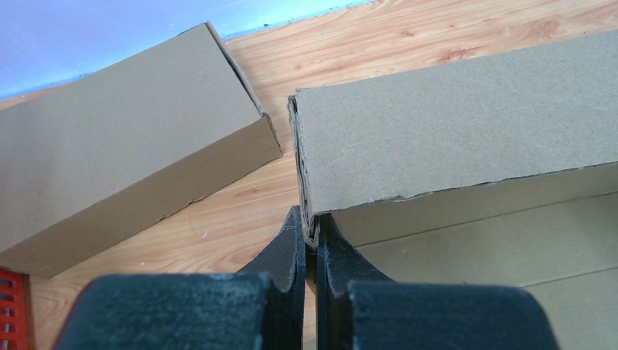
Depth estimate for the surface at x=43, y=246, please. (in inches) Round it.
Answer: Depth: 11 inches.
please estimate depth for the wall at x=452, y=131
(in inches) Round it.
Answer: The depth is 5 inches.
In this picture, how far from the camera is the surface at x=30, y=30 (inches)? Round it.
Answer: The camera is 17 inches from the surface at x=30, y=30.
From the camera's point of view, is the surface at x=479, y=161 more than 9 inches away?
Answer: No
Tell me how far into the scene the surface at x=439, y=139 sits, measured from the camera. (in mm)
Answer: 115 millimeters.
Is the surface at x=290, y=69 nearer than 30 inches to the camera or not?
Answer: Yes
